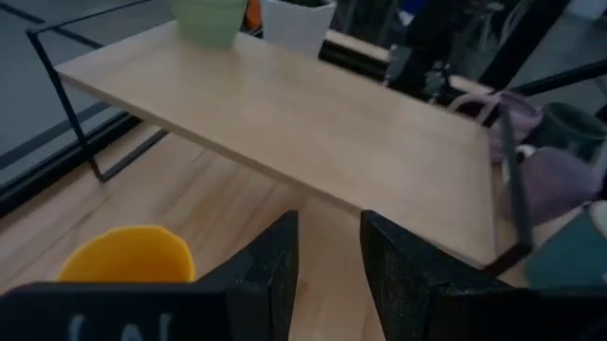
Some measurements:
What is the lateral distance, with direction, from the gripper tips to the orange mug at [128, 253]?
Left by 5.9 inches
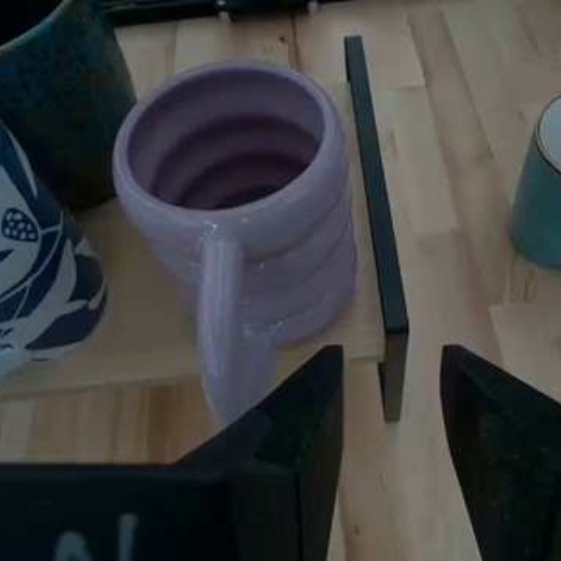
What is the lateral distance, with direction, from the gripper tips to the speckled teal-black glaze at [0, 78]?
Left by 6.0 inches
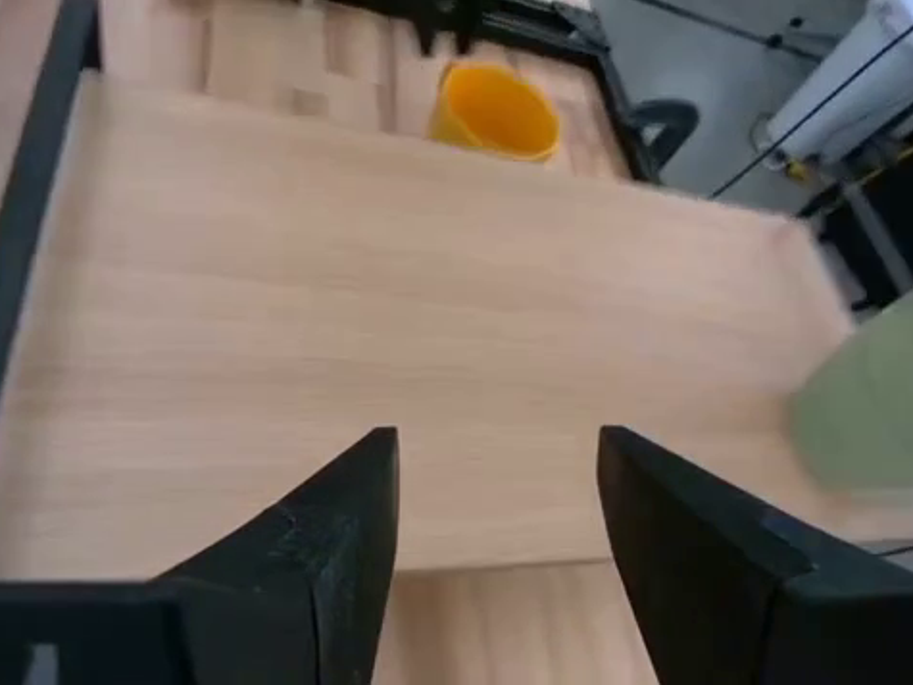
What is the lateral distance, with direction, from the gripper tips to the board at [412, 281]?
Left by 1.0 inches
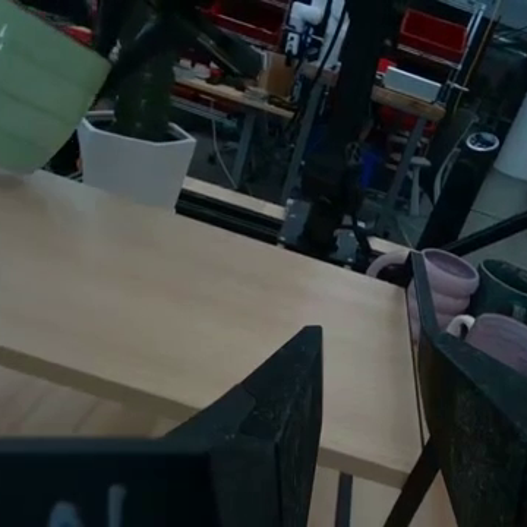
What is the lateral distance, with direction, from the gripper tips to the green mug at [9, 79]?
Left by 8.6 inches
